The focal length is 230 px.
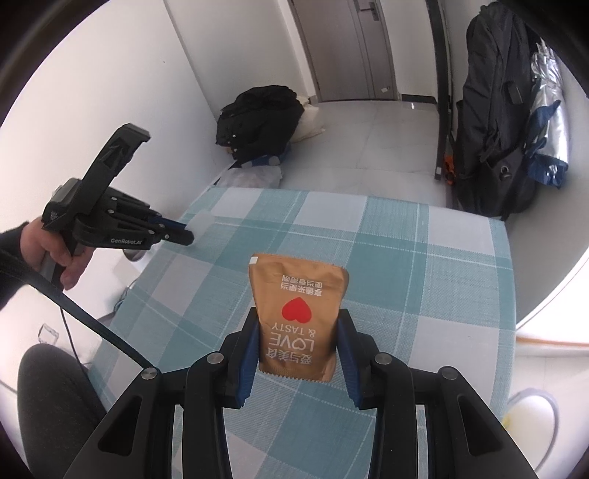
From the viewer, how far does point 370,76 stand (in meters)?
1.701

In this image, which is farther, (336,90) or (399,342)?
(336,90)

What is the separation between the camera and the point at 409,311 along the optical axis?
0.503 feet

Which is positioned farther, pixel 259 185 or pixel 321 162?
pixel 321 162

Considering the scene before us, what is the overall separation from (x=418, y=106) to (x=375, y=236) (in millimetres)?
2073

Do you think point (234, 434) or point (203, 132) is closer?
point (234, 434)

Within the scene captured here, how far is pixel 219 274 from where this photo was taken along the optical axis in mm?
236

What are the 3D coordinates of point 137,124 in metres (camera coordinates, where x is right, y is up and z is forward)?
(-0.682, 0.514, 0.720)

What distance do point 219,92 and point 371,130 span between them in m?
0.996

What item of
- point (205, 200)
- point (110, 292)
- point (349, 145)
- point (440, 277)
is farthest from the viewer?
point (349, 145)

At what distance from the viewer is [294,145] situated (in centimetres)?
141.1

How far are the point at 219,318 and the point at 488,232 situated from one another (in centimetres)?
28.4

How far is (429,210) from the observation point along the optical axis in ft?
0.691

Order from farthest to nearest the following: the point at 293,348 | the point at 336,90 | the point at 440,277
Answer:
the point at 336,90 → the point at 440,277 → the point at 293,348

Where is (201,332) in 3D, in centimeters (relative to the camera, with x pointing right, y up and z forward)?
(-9.1, -8.8, 19.3)

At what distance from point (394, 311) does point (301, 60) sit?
2494 millimetres

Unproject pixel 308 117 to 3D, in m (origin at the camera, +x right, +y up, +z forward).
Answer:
(0.083, 0.752, 1.249)

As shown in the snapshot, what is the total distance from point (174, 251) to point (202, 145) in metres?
0.992

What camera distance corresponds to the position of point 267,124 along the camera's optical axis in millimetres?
962

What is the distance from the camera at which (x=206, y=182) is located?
1149 millimetres

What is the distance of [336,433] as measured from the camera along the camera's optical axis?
0.359 ft

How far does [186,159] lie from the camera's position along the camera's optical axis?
1000 millimetres
